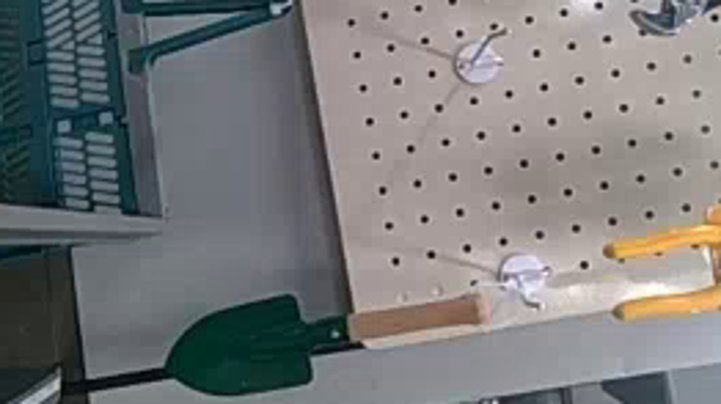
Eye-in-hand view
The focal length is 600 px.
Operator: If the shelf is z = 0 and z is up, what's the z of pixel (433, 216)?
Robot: 1.5 in
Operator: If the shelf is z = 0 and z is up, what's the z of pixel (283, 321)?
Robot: 5.2 in
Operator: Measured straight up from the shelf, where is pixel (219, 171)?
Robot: 0.0 in
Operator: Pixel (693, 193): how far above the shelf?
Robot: 1.3 in
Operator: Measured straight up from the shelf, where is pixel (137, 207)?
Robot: 5.0 in
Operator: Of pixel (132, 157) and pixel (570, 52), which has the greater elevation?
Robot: pixel (132, 157)
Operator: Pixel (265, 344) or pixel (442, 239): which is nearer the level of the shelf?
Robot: pixel (442, 239)
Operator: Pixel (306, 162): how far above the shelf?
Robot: 0.0 in
